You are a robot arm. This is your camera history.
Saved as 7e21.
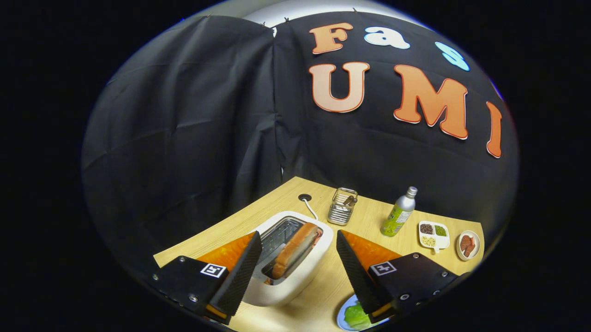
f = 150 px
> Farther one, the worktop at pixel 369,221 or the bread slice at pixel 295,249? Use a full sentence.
Of the worktop at pixel 369,221 and the bread slice at pixel 295,249, the camera is farther from the worktop.
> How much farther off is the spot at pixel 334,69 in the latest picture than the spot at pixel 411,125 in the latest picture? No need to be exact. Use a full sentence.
The spot at pixel 334,69 in the latest picture is more remote from the camera than the spot at pixel 411,125 in the latest picture by 11 cm.
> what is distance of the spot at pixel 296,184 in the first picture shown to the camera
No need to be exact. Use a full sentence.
The camera depth at the spot at pixel 296,184 in the first picture shown is 71 cm.
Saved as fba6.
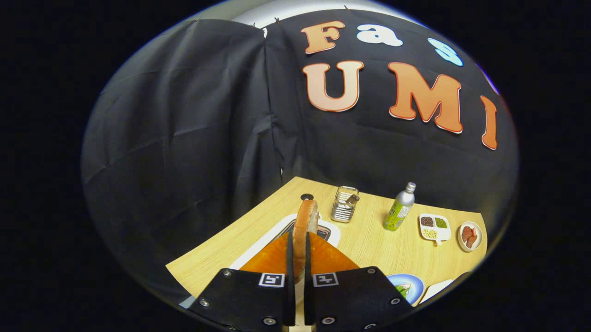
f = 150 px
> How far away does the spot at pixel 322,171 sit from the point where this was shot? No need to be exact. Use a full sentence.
The range from the camera to the spot at pixel 322,171 is 88 cm.
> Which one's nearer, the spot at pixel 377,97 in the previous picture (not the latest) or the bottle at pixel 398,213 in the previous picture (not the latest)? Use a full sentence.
Between the spot at pixel 377,97 in the previous picture (not the latest) and the bottle at pixel 398,213 in the previous picture (not the latest), the one closer to the camera is the bottle at pixel 398,213 in the previous picture (not the latest).
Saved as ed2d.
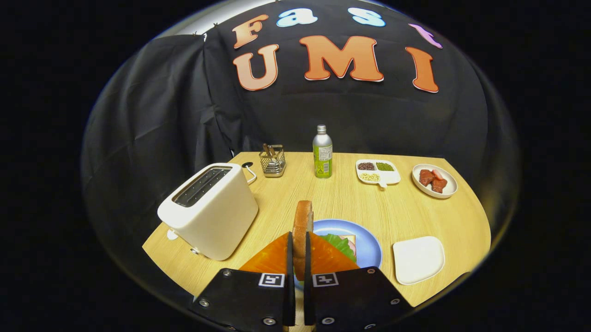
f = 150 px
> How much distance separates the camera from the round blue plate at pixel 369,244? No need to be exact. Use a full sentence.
Seen from the camera, the round blue plate at pixel 369,244 lies at a depth of 25 cm.
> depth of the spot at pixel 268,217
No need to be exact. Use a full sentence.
In camera coordinates, the spot at pixel 268,217 has a depth of 36 cm.
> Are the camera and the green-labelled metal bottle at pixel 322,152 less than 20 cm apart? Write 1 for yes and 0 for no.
0
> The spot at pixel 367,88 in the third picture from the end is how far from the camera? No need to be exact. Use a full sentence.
The depth of the spot at pixel 367,88 in the third picture from the end is 53 cm.
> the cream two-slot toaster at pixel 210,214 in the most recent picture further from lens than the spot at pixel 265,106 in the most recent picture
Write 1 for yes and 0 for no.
0
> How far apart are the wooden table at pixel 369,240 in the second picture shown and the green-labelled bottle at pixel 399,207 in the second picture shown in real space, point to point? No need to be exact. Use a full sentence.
Going straight from the wooden table at pixel 369,240 in the second picture shown to the green-labelled bottle at pixel 399,207 in the second picture shown covers 14 cm.
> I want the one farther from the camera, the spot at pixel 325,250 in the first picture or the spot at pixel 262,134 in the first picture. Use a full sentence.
Of the two, the spot at pixel 325,250 in the first picture and the spot at pixel 262,134 in the first picture, the farther is the spot at pixel 262,134 in the first picture.
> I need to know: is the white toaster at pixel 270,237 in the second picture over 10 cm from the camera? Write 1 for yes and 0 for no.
1
